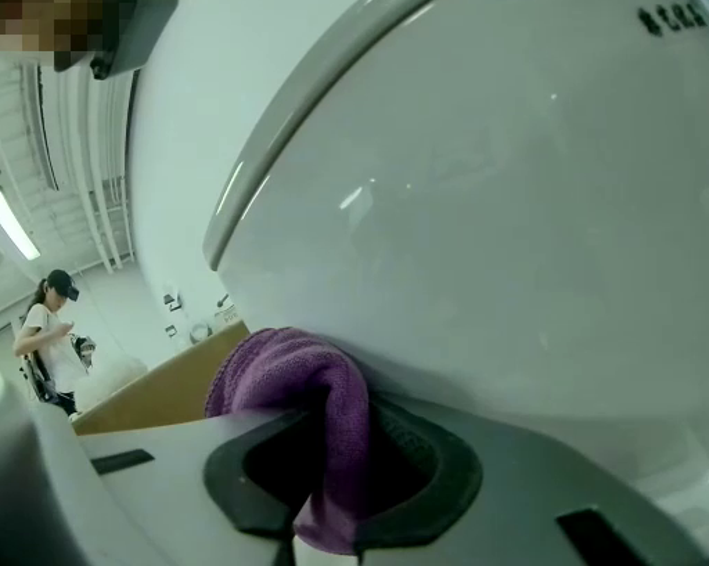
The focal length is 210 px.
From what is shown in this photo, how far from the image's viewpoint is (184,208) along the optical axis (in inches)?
26.66

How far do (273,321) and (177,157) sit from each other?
92.3 cm

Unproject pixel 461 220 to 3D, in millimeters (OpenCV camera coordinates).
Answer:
(33, -19, 59)

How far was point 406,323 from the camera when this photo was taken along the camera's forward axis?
0.272ft

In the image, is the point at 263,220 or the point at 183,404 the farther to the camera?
the point at 183,404

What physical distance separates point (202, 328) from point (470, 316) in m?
0.397

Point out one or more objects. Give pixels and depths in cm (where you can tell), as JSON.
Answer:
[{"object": "toilet", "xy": [533, 229], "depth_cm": 4.8}, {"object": "person", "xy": [51, 341]}, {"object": "purple cloth", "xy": [315, 393], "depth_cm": 9.3}]

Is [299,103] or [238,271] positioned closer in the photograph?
[299,103]

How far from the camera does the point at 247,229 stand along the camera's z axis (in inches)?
4.63

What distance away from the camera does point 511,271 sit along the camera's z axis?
55mm

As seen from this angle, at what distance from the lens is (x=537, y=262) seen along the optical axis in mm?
50

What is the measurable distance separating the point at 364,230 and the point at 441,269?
0.031m

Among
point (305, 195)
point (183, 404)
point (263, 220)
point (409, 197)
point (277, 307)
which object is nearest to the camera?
point (409, 197)

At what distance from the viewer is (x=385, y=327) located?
0.293 feet

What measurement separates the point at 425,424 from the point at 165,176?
1.252 meters

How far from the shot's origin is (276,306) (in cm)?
13.2

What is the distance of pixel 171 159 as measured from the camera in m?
0.627

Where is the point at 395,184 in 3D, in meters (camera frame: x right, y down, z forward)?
(0.014, -0.033, 0.065)
